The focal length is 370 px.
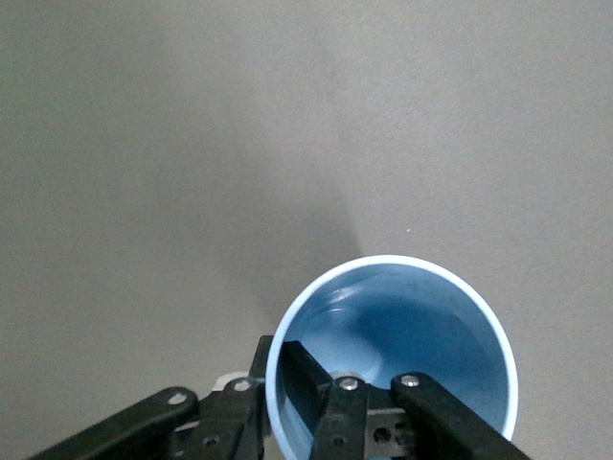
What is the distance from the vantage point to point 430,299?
17.1cm

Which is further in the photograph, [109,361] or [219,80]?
[219,80]

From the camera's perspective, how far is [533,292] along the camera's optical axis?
0.226m

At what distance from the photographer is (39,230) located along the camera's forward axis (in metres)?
0.261

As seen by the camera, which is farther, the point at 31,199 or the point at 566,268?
the point at 31,199

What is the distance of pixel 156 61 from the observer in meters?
0.271

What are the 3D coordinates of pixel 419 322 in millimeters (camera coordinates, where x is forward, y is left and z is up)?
(185, -55, -44)

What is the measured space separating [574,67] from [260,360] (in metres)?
0.270

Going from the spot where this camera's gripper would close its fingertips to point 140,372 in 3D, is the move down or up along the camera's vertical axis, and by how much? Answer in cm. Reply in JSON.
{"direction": "down", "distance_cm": 2.8}

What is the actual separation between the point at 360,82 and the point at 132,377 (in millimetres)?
249

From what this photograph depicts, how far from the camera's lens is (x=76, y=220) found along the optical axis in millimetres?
259

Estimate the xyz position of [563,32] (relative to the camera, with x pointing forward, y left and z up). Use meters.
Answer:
(0.247, -0.170, 0.135)

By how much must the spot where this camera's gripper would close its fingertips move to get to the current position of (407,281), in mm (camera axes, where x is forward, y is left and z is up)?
(6, -55, 41)

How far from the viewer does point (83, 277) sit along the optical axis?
25.3 centimetres

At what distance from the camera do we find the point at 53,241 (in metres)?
0.259

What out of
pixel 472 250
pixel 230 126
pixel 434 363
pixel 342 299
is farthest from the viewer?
pixel 230 126

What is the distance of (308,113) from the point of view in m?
0.255

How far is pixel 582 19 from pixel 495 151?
4.30 inches

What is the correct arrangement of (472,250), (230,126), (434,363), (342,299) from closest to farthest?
1. (434,363)
2. (342,299)
3. (472,250)
4. (230,126)

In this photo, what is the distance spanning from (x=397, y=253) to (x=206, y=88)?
17.7 cm

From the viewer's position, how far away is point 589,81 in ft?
0.791

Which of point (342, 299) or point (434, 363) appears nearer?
point (434, 363)

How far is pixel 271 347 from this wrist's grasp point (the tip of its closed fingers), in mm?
33

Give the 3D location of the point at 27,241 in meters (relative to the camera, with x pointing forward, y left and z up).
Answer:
(0.260, 0.200, -0.006)

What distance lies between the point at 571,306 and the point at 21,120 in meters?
0.398

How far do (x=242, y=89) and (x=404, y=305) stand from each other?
7.25 inches

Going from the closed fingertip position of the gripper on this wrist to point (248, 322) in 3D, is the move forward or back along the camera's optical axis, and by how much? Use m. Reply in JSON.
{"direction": "forward", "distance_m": 0.075}
